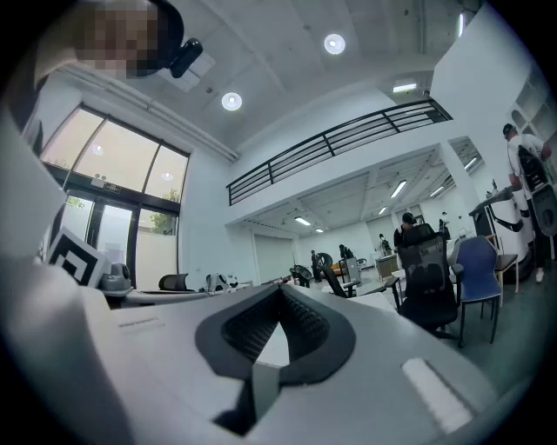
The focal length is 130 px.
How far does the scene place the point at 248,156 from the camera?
3675mm

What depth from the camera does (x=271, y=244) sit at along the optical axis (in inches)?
197.38

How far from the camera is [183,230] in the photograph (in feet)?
7.830

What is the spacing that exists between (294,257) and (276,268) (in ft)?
4.083

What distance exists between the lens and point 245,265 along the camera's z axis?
138.28 inches

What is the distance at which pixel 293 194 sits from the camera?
96.27 inches

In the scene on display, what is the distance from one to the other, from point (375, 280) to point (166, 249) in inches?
225.67

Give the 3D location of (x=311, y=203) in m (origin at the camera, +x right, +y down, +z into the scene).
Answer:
(0.830, -0.462, 3.492)

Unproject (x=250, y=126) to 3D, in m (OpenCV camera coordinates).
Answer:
(-0.929, -2.895, 3.458)

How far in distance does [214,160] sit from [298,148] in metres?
2.568

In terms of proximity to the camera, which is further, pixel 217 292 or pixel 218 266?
pixel 218 266

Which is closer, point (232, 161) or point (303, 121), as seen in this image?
point (303, 121)

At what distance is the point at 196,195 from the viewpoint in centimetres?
284.1

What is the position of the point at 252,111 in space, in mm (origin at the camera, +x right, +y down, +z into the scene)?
(-780, -3076, 3022)

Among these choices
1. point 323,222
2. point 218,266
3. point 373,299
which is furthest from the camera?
point 323,222

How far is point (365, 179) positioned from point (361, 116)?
136.4cm

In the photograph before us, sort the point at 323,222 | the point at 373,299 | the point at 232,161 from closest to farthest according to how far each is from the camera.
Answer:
the point at 373,299
the point at 232,161
the point at 323,222

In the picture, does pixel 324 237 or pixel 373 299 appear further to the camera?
pixel 324 237

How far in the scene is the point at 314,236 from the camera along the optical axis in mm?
5577

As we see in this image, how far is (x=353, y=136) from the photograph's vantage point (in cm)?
216.4

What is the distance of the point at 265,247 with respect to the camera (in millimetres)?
4648

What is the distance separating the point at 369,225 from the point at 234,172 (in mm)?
5226

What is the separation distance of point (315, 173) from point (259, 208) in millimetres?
1343
